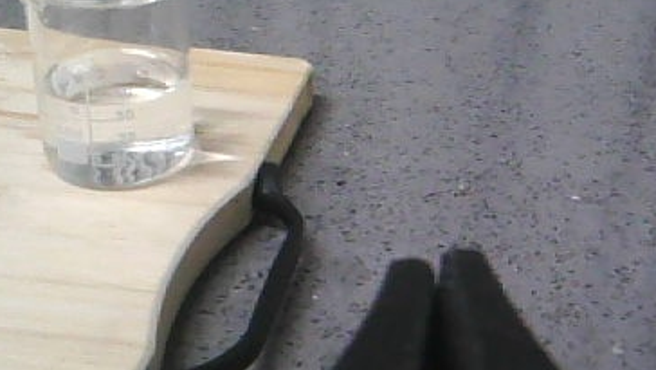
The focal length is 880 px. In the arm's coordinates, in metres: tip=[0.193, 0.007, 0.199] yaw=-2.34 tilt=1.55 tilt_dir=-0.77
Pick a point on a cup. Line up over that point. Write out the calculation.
Cup: at (105, 6)
Spot straight below the gripper: below the image
Offset right in the image ≈ -0.090 m
Offset up in the image ≈ 0.137 m
Image right, in the arm's axes = (cos(yaw), sin(yaw)) = (cos(-2.34), sin(-2.34)) = (-0.696, -0.718)
Image up, in the arm's axes = (-sin(yaw), cos(yaw)) = (0.718, -0.696)
Move = offset right × image right + offset up × image up = -0.090 × (-0.696, -0.718) + 0.137 × (0.718, -0.696) = (0.161, -0.031) m
Goal = tip + move = (0.193, 0.007) + (0.161, -0.031) = (0.354, -0.024) m
Distance to move = √(0.161² + (-0.031)²) = 0.164 m
Lined up before the move (within 0.02 m)? 0.164 ≥ 0.02, so no
